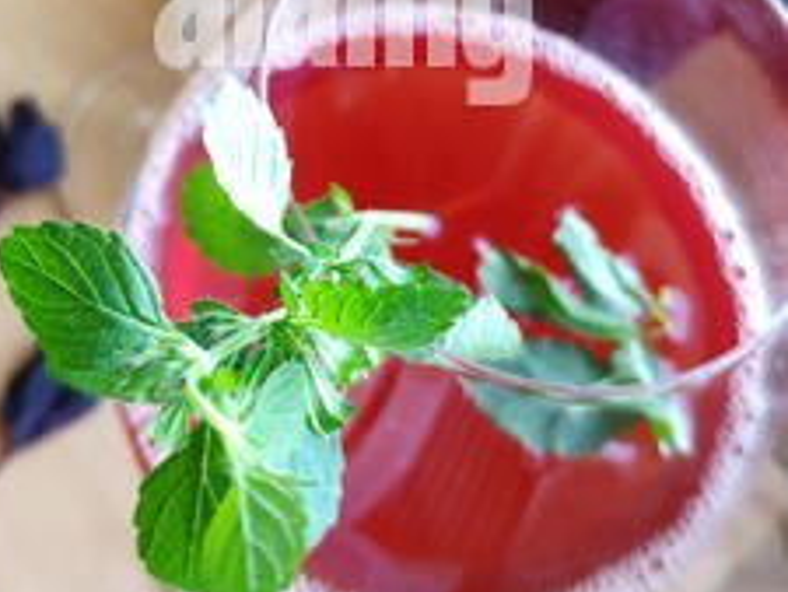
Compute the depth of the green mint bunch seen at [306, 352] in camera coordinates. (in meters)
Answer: 0.344 meters.
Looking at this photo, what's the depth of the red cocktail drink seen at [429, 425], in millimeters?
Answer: 416 millimeters.
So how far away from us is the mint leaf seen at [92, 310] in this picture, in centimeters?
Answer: 34.1 centimeters.
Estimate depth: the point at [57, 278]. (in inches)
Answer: 13.4 inches.
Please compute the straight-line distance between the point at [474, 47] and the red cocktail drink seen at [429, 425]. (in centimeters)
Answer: 7.1 centimeters.
